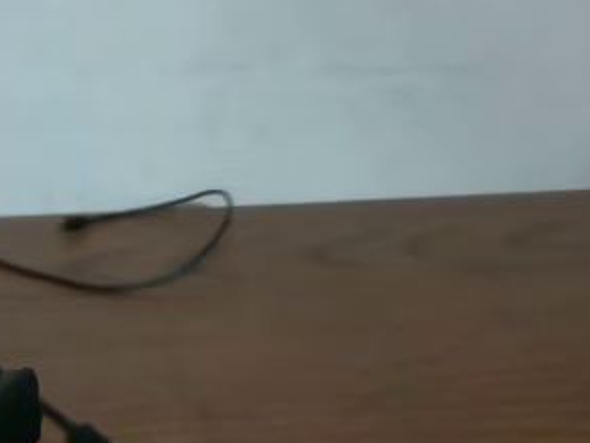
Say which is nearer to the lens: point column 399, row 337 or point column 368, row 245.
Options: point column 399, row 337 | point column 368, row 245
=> point column 399, row 337
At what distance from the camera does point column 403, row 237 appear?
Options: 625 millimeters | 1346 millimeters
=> 625 millimeters
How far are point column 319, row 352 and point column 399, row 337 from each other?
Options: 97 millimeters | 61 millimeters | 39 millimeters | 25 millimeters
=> 61 millimeters
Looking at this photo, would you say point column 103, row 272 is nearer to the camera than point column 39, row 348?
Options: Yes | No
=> No
